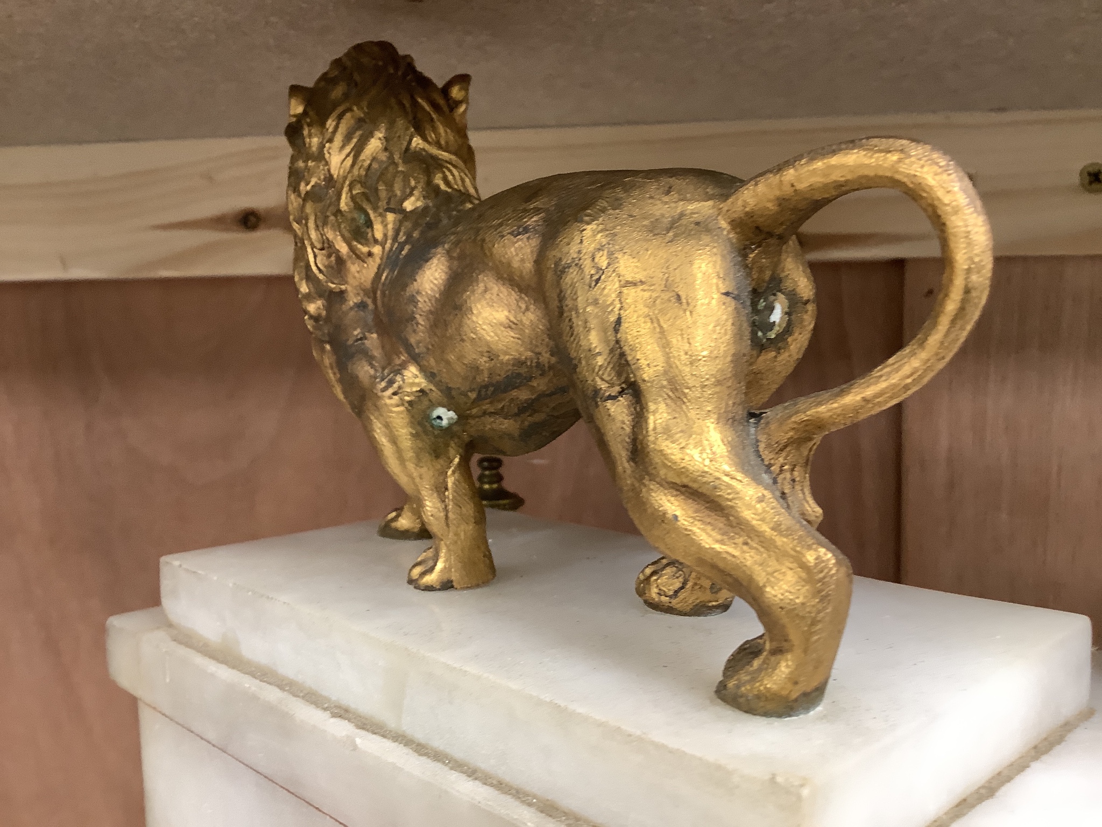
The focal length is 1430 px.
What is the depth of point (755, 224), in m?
0.36
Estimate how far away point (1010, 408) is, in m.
0.55
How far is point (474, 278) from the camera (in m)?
0.41
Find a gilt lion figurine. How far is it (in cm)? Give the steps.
Pixel: (601, 341)
Endpoints: (292, 175), (848, 567)
Apparent size = √((848 − 292)² + (567 − 175)²) = 680 px
True size ≈ 18.0 cm
Distance from the camera = focal length × true size / apparent size = 1430 × 18.0 / 680 = 37.9 cm
